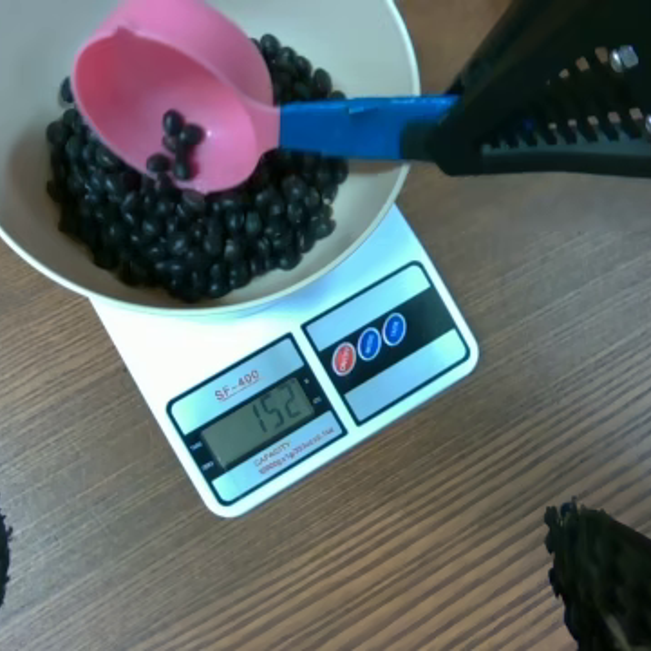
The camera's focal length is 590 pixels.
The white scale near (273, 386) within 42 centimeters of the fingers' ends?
yep
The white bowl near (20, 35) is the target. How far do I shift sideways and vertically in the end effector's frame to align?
10.6 centimeters to the left, 7.4 centimeters up
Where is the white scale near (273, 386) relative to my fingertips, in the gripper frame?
0.8 centimeters to the left, 7.4 centimeters down, 16.5 centimeters forward
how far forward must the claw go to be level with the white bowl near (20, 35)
18.4 centimeters
